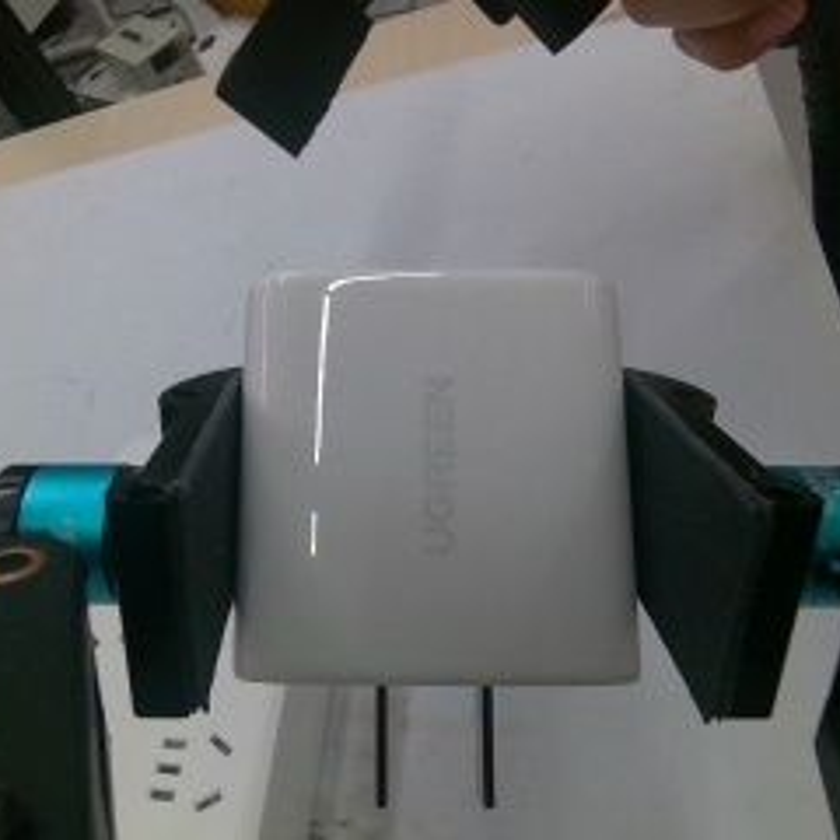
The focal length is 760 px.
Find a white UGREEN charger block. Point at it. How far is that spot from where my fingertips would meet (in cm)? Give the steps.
Where the fingertips would meet: pixel (425, 469), depth ~ 11.4 cm
White UGREEN charger block: pixel (435, 568), depth ~ 9.0 cm
Ahead = object depth - fingertip depth = 9.0 - 11.4 = -2.4 cm
Right of the fingertips ~ -0.1 cm
Down from the fingertips ~ 1.0 cm
Total distance = sqrt(ahead**2 + right**2 + down**2) = sqrt((-2.4)**2 + (-0.1)**2 + 1.0**2) = 2.6 cm
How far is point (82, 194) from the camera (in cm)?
48.2
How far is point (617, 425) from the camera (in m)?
0.09
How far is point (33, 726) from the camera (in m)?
0.05
